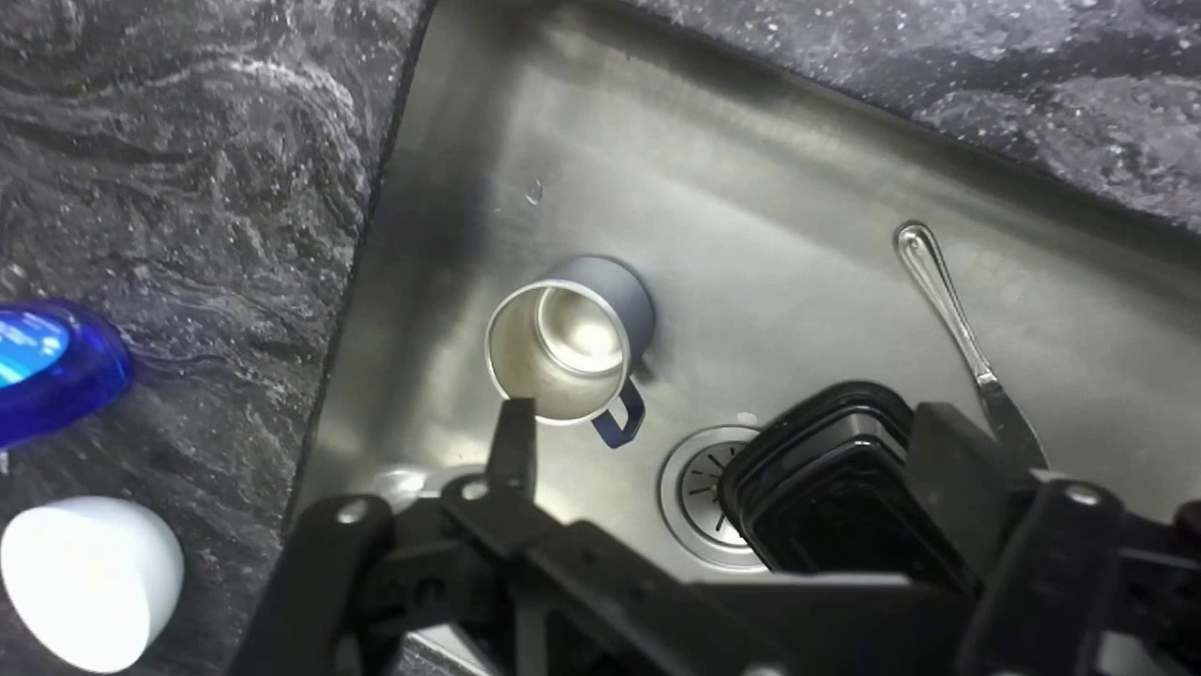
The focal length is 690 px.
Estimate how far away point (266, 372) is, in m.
0.418
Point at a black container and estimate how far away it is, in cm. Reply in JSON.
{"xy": [828, 514], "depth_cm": 44.3}
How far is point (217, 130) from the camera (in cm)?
38.2
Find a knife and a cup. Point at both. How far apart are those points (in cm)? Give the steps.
Knife: at (915, 242), depth ≈ 42.1 cm
Cup: at (573, 322), depth ≈ 49.7 cm
Offset across the image ≈ 21.7 cm
Depth offset = 49.7 − 42.1 = 7.6 cm
Total distance = √(offset across the image² + depth offset²) = √(21.7² + 7.6²) = 23.0 cm
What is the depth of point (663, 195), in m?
0.457
